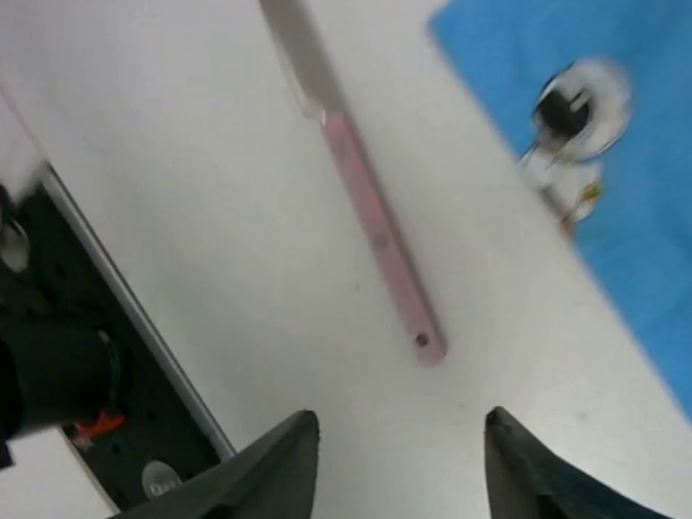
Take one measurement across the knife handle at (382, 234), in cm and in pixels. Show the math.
Physical size: about 11.6 cm
Edge pixels: (332, 114), (436, 362)
Size in the image = sqrt((436 - 332)^2 + (362 - 114)^2) = 269 px
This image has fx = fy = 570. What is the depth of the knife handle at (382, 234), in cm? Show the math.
Distance from the camera = focal length * physical size / size in the image = 570 * 11.6 / 269 = 24.6 cm
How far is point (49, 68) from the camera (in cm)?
30.3
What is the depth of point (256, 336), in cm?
28.4
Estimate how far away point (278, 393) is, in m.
0.285
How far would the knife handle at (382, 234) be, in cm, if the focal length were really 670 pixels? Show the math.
Distance from the camera = focal length * physical size / size in the image = 670 * 11.6 / 269 = 28.9 cm
